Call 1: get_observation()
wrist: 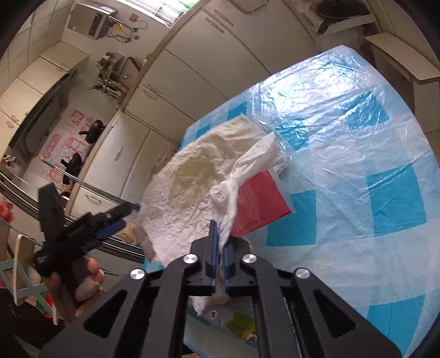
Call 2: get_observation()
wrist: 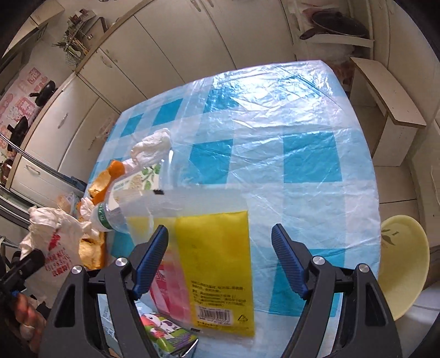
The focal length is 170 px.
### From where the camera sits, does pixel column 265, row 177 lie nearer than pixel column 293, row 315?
No

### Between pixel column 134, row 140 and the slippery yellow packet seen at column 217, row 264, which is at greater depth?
pixel column 134, row 140

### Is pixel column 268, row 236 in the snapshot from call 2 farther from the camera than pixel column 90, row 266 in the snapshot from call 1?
No

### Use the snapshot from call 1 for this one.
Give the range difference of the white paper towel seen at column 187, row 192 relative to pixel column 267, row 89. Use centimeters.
-12.1

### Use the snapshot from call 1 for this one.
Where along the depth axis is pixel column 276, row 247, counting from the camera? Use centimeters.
16.0

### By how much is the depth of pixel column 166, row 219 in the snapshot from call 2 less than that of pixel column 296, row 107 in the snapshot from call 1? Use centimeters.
10.5

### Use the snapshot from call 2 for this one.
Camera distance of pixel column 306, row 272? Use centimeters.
6.7

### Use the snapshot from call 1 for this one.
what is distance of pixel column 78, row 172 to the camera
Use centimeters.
99.8

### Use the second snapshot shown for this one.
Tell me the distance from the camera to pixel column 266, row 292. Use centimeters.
11.2

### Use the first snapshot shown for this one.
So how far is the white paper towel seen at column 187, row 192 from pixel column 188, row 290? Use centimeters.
11.7

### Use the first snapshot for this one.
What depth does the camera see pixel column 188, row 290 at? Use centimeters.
6.7

